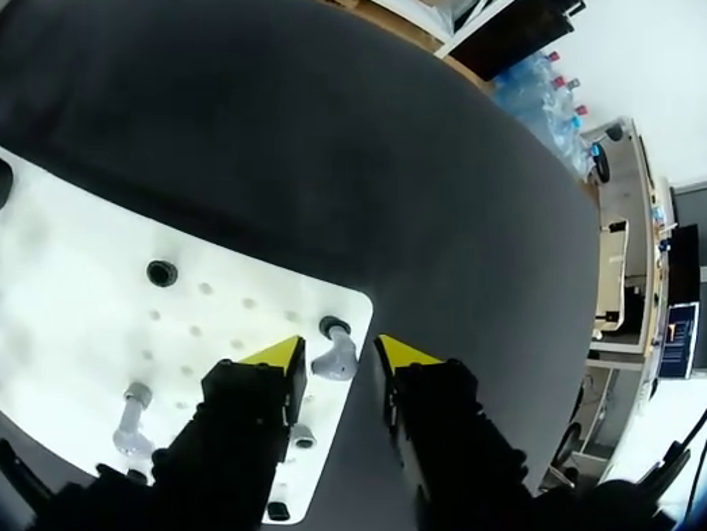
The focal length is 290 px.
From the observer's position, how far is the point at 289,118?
5.22 inches

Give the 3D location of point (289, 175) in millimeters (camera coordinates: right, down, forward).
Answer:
(-32, -44, 133)

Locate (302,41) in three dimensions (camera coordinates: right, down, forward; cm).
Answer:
(-3.2, -13.7, 13.5)

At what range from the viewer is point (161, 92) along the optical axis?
0.10 metres

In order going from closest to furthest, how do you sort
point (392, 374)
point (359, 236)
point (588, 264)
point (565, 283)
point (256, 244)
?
point (392, 374) < point (256, 244) < point (359, 236) < point (565, 283) < point (588, 264)

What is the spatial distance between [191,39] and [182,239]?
0.12m

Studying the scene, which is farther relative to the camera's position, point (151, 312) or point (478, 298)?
point (478, 298)

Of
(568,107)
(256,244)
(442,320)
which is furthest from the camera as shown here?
(568,107)

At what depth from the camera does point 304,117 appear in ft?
0.45

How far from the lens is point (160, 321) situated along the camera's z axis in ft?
0.34

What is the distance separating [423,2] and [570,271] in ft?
4.94

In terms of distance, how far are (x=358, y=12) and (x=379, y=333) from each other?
1.51 m

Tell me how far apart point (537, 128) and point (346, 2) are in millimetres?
1109

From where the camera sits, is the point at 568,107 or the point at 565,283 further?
the point at 568,107

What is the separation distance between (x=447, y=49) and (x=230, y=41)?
1.49 metres

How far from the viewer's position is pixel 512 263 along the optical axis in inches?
7.88

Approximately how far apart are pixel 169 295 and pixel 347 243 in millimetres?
89

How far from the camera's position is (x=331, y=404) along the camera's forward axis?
5.24 inches

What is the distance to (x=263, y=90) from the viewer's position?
0.13 m

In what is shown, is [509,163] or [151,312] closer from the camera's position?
[151,312]

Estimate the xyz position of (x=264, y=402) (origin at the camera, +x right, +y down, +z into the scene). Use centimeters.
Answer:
(-2.3, 3.7, 6.8)

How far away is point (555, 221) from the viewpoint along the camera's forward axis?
0.24 m

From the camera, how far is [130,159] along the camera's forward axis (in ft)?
0.33
